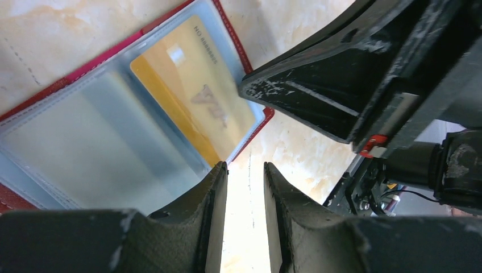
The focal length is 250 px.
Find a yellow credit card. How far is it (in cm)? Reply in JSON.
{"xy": [181, 71], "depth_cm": 14.5}
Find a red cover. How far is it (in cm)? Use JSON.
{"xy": [12, 202], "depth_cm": 11.0}
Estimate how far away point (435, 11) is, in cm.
9.4
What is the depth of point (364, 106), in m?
0.13
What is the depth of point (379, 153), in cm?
14.0
